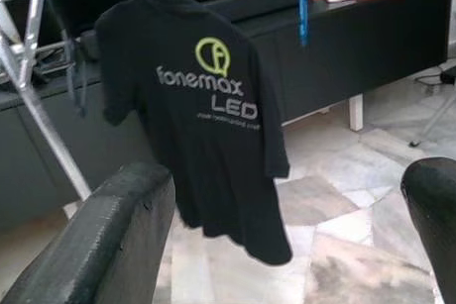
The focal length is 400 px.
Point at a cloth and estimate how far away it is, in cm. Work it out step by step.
Location: (177, 63)
Endpoints: (121, 3), (280, 214)
Apparent size = √((280 − 121)² + (214 − 3)²) = 264 px
Real size ≈ 49.6 cm
Distance from the camera = focal length × real size ÷ apparent size = 400 × 49.6 ÷ 264 = 75.2 cm
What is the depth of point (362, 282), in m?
1.01
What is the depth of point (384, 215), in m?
1.21
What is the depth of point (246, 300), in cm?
102.2
